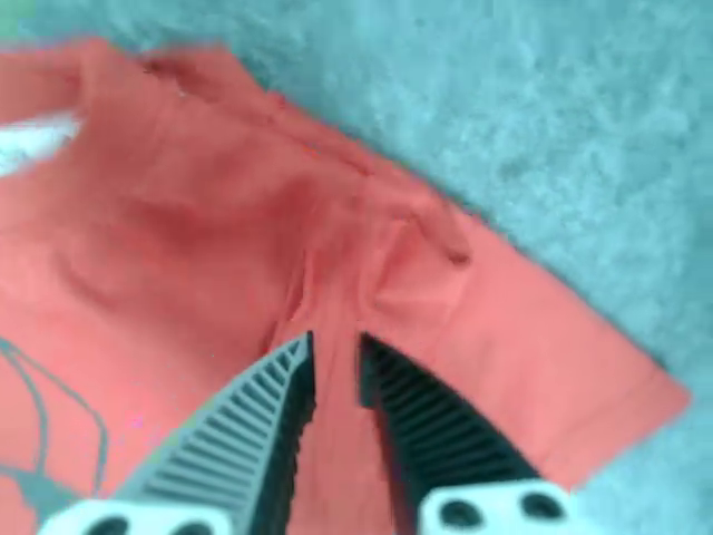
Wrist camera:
Prompt: Check which of the surface at x=48, y=497 and the soft red shirt located at x=168, y=246 is farther from the camera.
Response: the surface at x=48, y=497

Prompt: How much farther from the camera is the surface at x=104, y=307 than the surface at x=36, y=59 in centimeters?
Response: 2.4 centimeters

Prompt: If I'm looking through this camera, how far away is the surface at x=495, y=20 in centimeters?
Response: 13.4 centimeters

Prompt: what depth is the surface at x=658, y=241 at
(Unit: centimeters)
Response: 14.9 centimeters

